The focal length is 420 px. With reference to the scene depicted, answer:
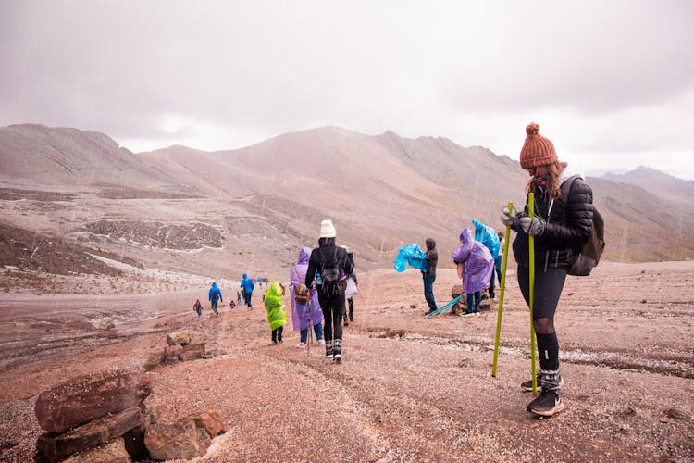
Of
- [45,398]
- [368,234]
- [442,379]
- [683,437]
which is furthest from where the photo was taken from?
[368,234]

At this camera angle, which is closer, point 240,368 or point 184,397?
point 184,397

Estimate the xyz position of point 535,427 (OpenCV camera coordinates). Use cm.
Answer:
(157, 163, 351)

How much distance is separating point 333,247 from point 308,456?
11.8 ft

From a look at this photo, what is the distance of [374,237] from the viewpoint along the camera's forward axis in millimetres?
68562

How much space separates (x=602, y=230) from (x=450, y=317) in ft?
23.6

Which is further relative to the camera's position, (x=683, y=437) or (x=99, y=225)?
(x=99, y=225)

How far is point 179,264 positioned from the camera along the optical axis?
131ft

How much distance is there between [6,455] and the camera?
452 centimetres

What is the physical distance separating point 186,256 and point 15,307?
2273 cm

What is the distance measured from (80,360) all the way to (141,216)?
44.4 meters

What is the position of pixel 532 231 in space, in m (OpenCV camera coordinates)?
(1.53, 0.00, 3.49)

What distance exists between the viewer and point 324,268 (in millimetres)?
6637

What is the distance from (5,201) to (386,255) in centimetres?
4752

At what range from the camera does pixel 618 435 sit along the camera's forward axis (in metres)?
3.28

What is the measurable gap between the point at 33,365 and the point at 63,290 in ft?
60.1

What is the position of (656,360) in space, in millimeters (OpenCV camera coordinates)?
(3846, 1604, 5250)

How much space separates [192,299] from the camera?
92.8 feet

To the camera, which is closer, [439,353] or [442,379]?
[442,379]

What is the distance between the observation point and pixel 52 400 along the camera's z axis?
3998 mm

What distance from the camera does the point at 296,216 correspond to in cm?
6938

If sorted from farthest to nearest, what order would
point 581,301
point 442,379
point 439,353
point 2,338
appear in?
point 2,338 > point 581,301 > point 439,353 > point 442,379

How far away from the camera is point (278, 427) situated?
13.9ft
